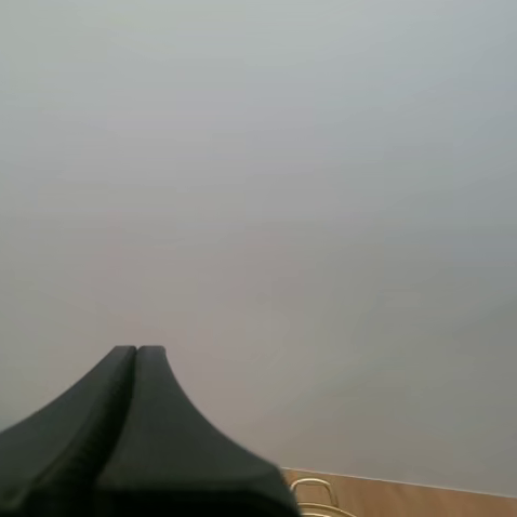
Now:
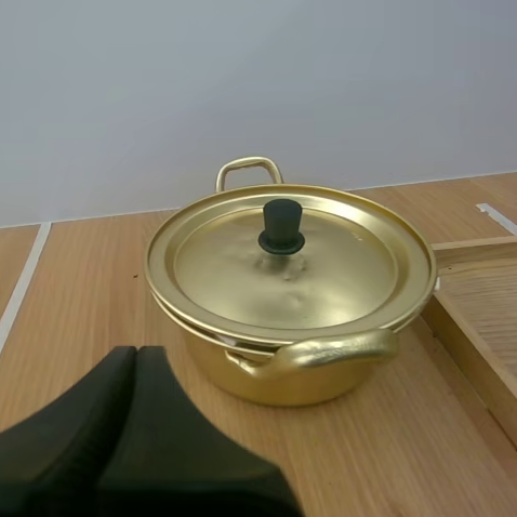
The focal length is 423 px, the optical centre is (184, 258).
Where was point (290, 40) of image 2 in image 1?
[356, 380]
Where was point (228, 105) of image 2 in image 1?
[305, 409]
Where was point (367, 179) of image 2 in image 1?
[411, 477]
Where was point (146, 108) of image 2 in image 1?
[244, 399]
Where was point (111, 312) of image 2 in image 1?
out of view
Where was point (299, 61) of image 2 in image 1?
[361, 393]
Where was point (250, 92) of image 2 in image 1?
[322, 404]
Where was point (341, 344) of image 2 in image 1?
out of view
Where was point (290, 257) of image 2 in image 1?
out of view
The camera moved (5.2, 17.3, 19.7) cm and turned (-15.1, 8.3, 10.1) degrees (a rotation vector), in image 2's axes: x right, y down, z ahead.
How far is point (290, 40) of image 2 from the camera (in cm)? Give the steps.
Match in image 1: (356, 380)
Lens distortion: small
Corrected for the turn = (356, 380) rotated by (15.1, -8.3, -10.1) degrees = (292, 239)
Parallax in y = 239 − 40 = 199 px
Pixels from centre = 239 − 258 = -19 px
Depth = (focal length × move down − pixels from centre × move ahead) ÷ parallax = (423 × 17.3 − (-19) × 19.7) ÷ 199 = (7317.9 − (-374.3)) ÷ 199 = 7692.2 ÷ 199 = 38.7 cm
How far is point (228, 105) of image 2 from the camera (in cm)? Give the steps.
Match in image 1: (305, 409)
Lens distortion: small
Corrected for the turn = (305, 409) rotated by (15.1, -8.3, -10.1) degrees = (250, 273)
Parallax in y = 273 − 105 = 168 px
Pixels from centre = 273 − 258 = 15 px
Depth = (focal length × move down − pixels from centre × move ahead) ÷ parallax = (423 × 17.3 − 15 × 19.7) ÷ 168 = (7317.9 − 295.5) ÷ 168 = 7022.4 ÷ 168 = 41.8 cm
